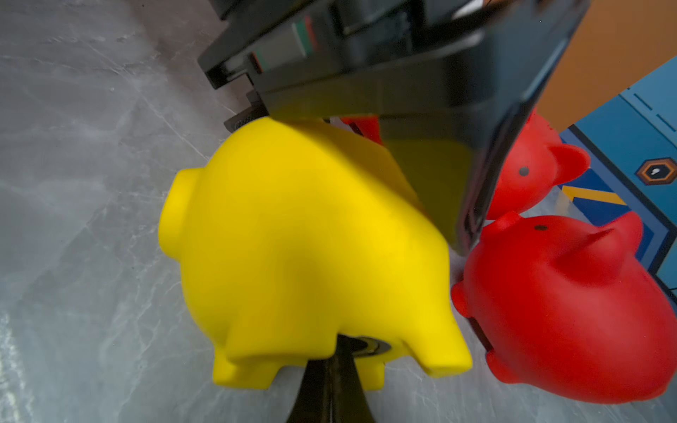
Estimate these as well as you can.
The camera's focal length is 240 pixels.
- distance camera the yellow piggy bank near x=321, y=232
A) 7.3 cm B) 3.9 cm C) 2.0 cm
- A
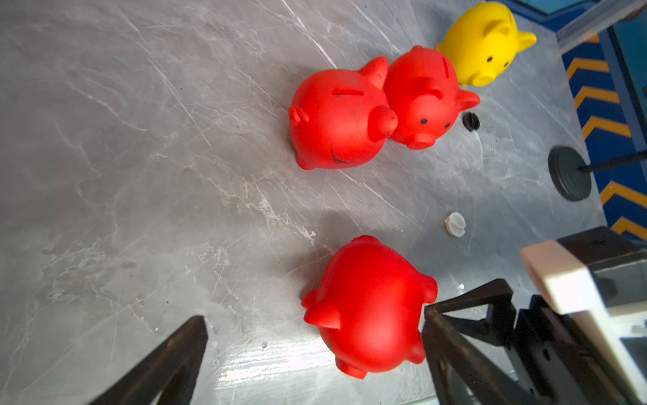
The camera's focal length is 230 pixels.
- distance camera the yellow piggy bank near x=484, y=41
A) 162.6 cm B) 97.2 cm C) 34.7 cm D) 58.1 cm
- C
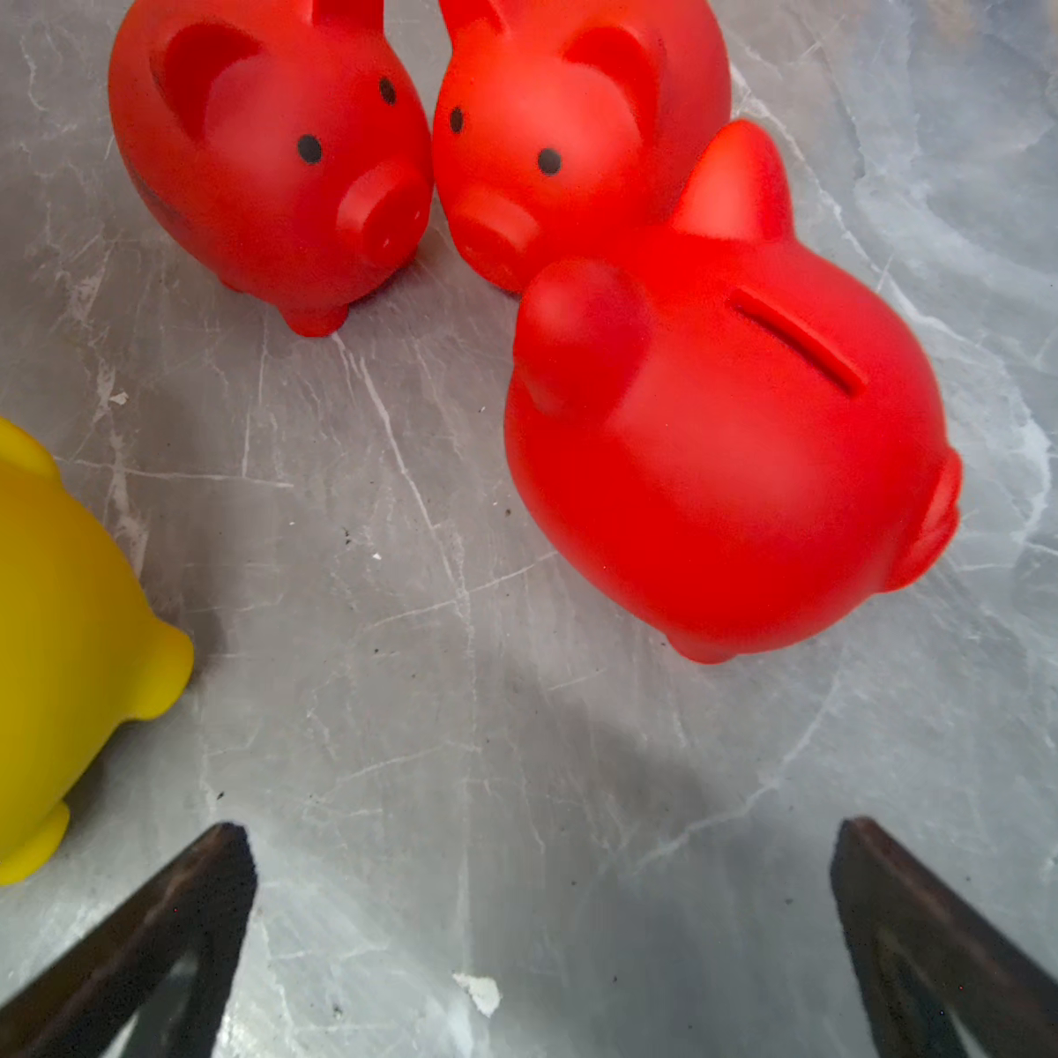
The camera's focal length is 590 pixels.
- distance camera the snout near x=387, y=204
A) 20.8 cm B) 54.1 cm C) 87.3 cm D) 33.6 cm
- A
